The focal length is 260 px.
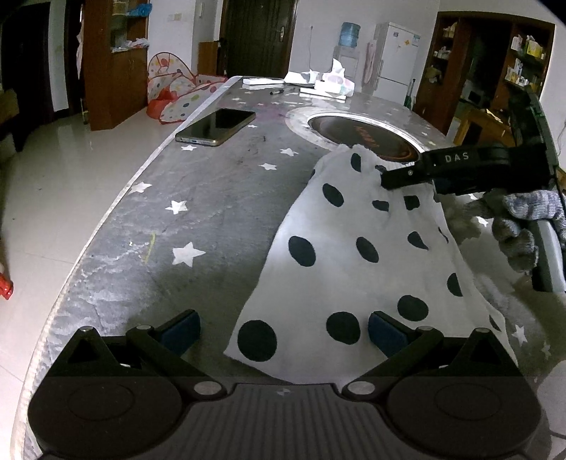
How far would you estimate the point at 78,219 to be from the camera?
1161mm

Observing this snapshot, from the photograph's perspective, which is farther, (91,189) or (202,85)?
(202,85)

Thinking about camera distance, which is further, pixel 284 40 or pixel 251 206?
pixel 284 40

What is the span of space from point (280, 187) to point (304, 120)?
27.7 centimetres

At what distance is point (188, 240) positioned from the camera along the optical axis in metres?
0.207

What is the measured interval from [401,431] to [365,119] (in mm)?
664

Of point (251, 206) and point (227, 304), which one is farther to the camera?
point (251, 206)

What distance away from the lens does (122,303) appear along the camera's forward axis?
15.6 cm

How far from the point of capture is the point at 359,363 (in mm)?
137

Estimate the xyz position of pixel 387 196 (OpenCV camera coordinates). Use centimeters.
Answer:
(9.6, -4.9, 23.1)

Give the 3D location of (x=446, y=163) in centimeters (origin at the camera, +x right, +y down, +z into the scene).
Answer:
(13.8, -7.4, 18.5)

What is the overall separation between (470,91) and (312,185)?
4573 mm

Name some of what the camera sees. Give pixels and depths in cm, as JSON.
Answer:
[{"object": "grey star-patterned table", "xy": [212, 198], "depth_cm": 25.2}, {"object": "phone", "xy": [216, 126], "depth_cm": 38.0}]

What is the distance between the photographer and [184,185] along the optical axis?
0.264 meters

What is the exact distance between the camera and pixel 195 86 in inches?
87.66

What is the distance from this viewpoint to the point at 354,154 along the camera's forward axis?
0.790 feet

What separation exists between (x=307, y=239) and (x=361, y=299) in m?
0.051

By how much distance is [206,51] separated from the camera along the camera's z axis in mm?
2448
